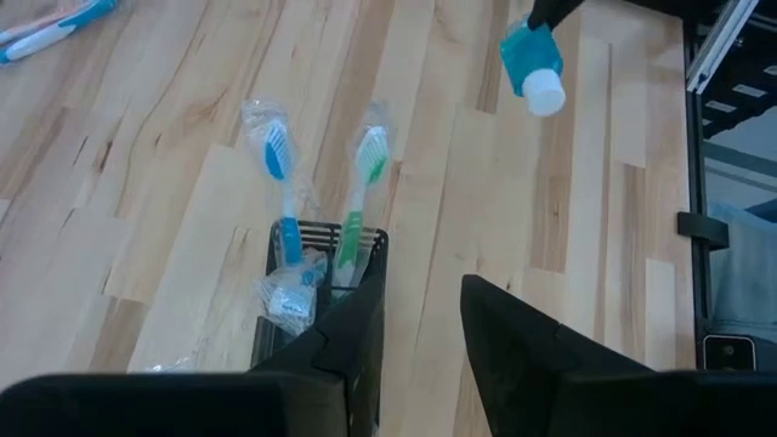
Which side should I shove the white cap near <543, 92> from, left or right, so it slides out of the frame across the more distant side edge?
=> Right
Would moving the gripper left in the camera's view bring it closer to the white cap near <543, 92>?
=> No
